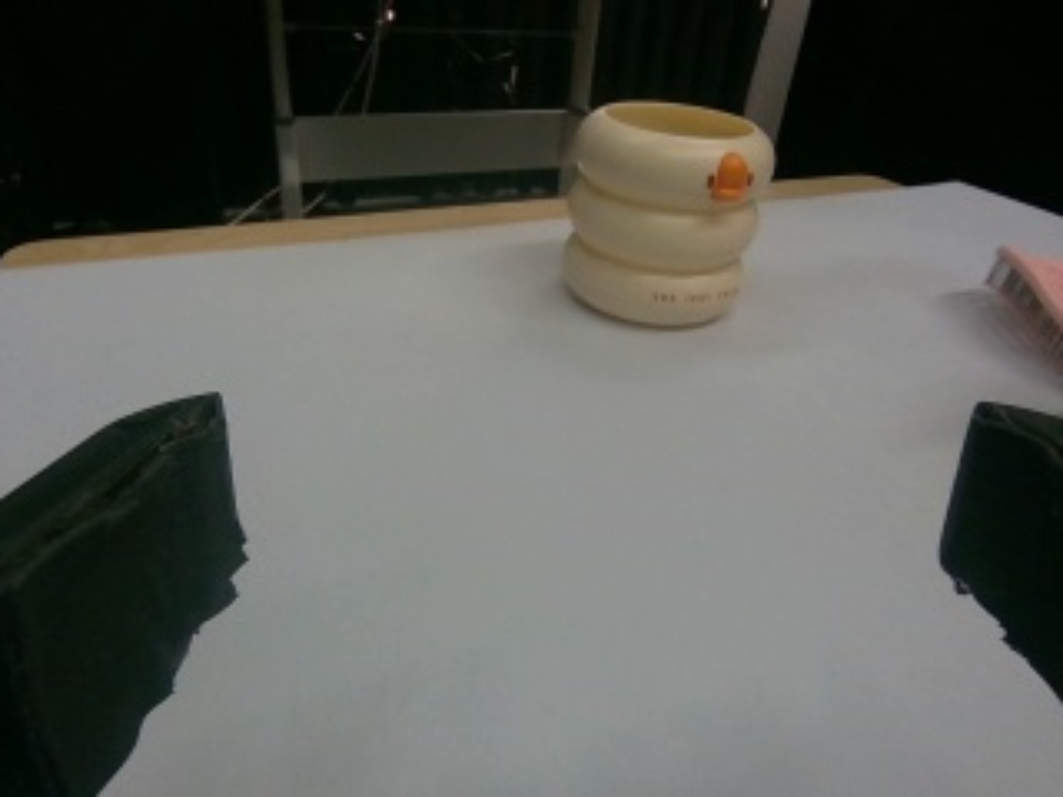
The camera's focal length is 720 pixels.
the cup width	0.10 m
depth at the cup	0.34 m
